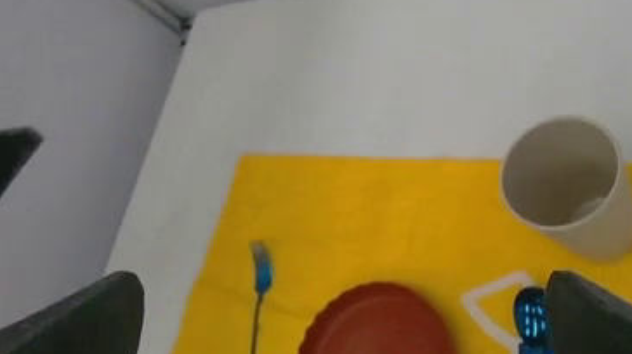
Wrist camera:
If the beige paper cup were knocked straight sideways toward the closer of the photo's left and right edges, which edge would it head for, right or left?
right
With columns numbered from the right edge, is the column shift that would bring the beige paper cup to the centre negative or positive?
positive
